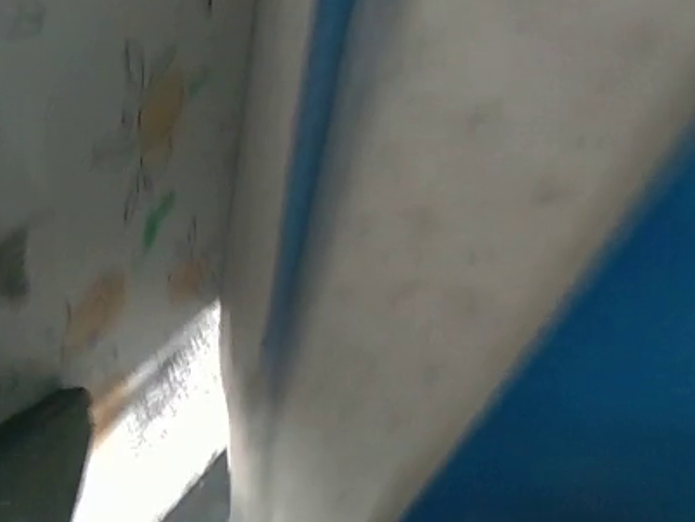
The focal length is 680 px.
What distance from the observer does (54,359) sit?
129 mm

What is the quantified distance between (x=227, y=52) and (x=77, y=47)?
1.72 inches

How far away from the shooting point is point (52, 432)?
4.64 inches

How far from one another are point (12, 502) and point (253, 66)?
93 mm

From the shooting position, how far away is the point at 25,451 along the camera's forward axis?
103 millimetres

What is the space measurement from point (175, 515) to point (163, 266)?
18.2 centimetres

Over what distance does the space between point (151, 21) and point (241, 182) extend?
2.06 inches

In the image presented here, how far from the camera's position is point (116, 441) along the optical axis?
0.180 metres

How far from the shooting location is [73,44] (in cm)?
9.4

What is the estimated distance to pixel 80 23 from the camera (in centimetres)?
9.3

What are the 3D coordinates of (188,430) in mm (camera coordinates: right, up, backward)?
(-58, -62, -238)

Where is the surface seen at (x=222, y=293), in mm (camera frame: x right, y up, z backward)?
(-35, -9, -190)

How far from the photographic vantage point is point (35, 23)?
86mm

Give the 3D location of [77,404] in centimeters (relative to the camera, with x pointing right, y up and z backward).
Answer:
(-5.6, -3.0, -13.4)

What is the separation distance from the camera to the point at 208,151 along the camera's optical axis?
0.483ft

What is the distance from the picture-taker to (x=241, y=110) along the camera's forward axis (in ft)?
0.500

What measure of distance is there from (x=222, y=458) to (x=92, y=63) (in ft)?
0.830

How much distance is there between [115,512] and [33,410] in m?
0.104
